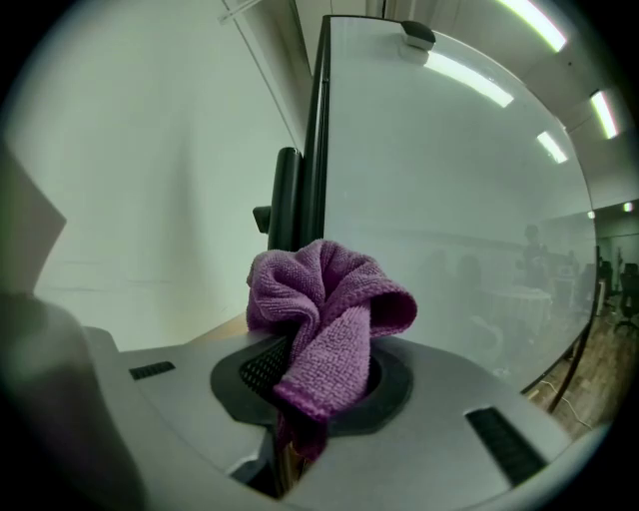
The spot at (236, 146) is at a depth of 56 cm.
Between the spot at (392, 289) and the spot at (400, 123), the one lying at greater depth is the spot at (400, 123).
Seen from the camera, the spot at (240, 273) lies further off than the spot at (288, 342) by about 61 cm.
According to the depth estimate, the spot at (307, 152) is 12 cm from the camera.
